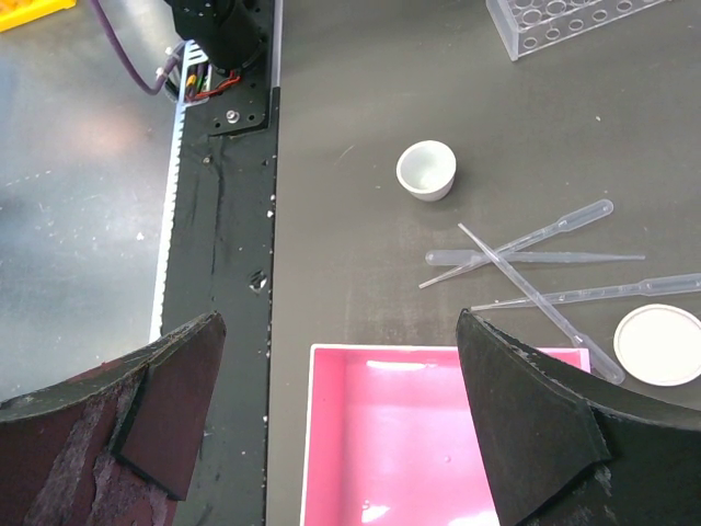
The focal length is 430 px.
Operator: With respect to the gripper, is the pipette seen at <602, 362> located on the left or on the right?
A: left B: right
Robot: B
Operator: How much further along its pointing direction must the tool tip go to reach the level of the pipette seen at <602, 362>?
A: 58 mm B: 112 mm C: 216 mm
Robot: A
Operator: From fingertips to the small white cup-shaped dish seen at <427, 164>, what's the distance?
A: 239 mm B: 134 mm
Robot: A
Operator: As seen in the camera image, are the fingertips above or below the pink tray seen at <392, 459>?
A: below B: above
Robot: B
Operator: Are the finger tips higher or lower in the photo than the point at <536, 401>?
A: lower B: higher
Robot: B
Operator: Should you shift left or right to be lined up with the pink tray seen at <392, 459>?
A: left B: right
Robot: B
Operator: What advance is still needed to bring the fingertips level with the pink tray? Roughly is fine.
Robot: 14 mm.
